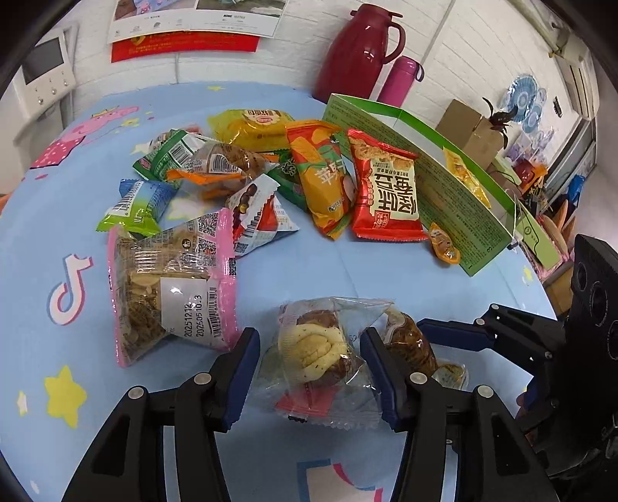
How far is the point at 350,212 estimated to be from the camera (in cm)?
20.2

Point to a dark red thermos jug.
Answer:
(359, 54)

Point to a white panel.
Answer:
(44, 67)

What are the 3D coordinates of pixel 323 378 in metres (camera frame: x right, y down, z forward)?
(0.005, 0.043, 0.089)

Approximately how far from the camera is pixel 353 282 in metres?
0.171

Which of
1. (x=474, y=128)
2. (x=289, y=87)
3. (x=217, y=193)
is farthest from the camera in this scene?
(x=474, y=128)

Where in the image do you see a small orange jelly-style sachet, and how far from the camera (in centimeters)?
(444,245), 20.9 centimeters

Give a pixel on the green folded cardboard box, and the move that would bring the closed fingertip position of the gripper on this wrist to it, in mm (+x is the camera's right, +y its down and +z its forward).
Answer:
(456, 201), offset (151, -108, 74)

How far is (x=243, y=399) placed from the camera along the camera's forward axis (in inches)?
3.12

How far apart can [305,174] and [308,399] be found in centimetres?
14.4

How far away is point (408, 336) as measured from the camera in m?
0.119

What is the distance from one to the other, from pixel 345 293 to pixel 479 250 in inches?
6.46

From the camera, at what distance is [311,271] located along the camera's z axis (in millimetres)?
166

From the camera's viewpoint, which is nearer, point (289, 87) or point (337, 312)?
point (337, 312)

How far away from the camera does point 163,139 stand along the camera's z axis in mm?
188

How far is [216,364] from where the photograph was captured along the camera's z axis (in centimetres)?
8.3

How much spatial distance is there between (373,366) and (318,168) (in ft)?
0.479

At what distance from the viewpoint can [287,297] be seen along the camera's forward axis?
0.149m

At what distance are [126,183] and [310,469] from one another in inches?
9.02

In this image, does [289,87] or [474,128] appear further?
[474,128]

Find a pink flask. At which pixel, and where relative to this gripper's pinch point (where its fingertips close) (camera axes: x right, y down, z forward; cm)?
(402, 79), offset (22.4, -50.1, 27.4)

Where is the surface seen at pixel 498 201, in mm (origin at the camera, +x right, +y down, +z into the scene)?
(329, -123, 306)

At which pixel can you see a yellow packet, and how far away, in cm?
(466, 178), 25.9 cm
